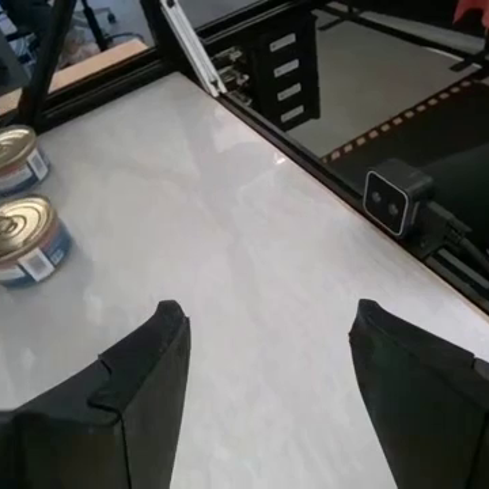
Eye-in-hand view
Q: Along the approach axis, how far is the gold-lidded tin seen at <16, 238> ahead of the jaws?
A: 25.9 cm.
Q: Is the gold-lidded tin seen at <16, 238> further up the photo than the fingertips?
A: Yes.
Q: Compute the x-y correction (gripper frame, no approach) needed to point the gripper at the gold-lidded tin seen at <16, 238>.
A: 19.3 cm left, 6.4 cm down.
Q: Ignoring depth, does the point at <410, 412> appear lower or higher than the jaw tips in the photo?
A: Lower.
